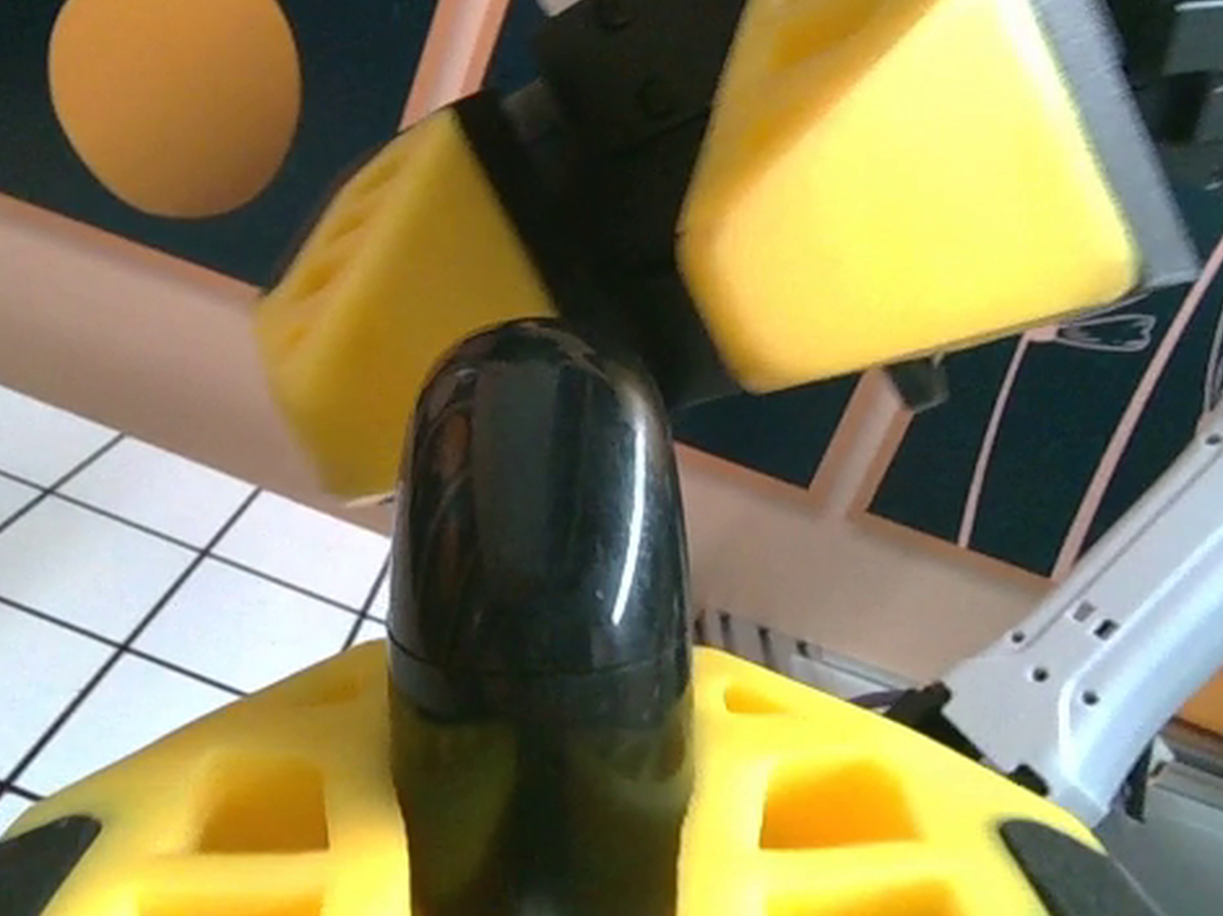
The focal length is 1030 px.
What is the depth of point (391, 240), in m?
0.134
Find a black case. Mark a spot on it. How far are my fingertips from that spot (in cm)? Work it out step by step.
Where the fingertips would meet: at (528, 708), depth ≈ 9.4 cm
Black case: at (542, 615), depth ≈ 6.5 cm
Forward = object depth − fingertip depth = 6.5 − 9.4 = -2.9 cm
Right of the fingertips ≈ 0.0 cm
Down from the fingertips ≈ -1.6 cm
Total distance = √(forward² + right² + down²) = √((-2.9)² + 0.0² + (-1.6)²) = 3.3 cm
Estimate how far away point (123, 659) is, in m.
0.503
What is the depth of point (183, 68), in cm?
69.3
